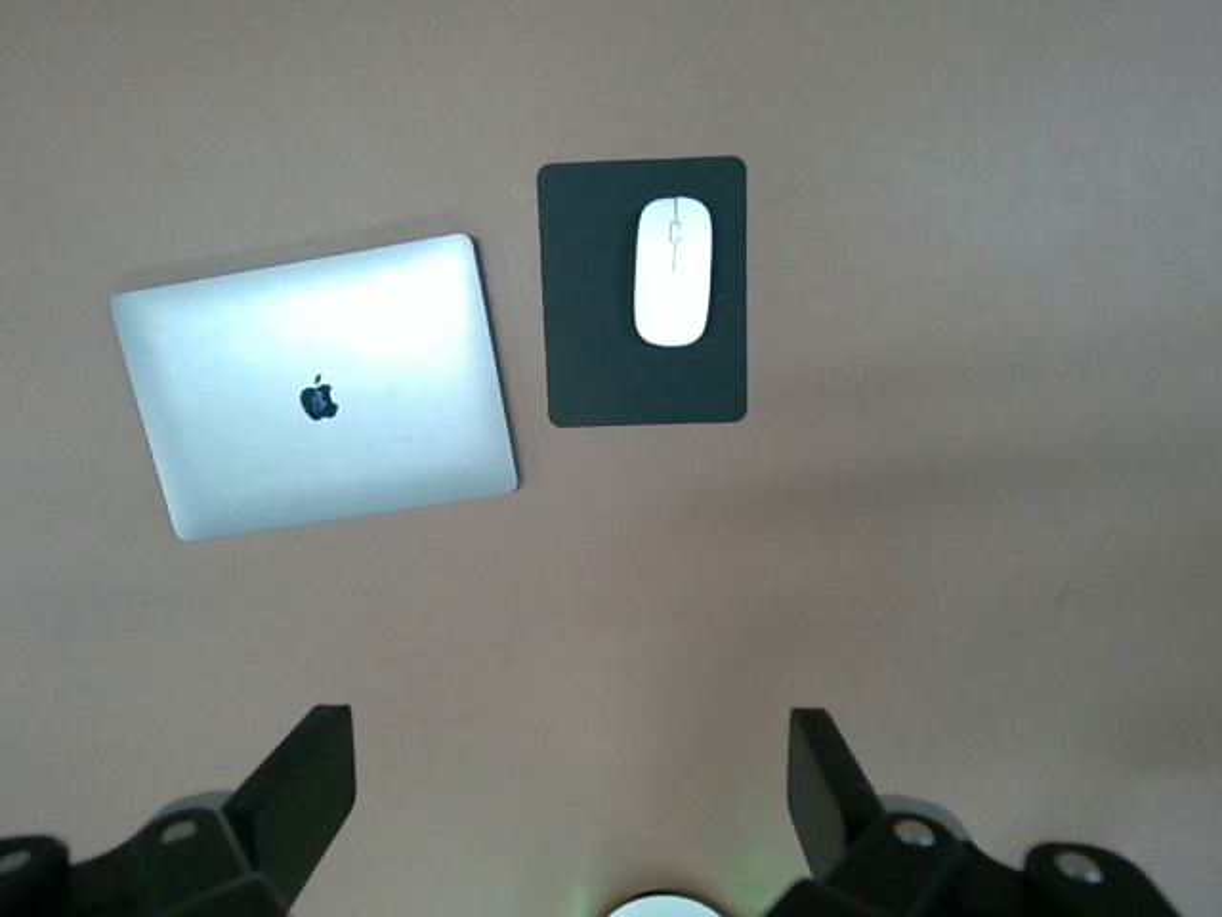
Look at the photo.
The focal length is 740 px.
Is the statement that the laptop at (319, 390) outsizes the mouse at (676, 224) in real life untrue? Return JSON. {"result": "no"}
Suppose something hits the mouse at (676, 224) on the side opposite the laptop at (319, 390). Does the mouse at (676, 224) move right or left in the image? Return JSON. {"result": "left"}
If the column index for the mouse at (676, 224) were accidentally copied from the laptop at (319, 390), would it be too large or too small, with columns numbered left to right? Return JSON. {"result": "too small"}
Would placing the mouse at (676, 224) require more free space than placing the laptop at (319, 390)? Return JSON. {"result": "no"}
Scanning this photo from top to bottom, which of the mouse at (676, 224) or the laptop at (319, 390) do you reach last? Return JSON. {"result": "the laptop"}
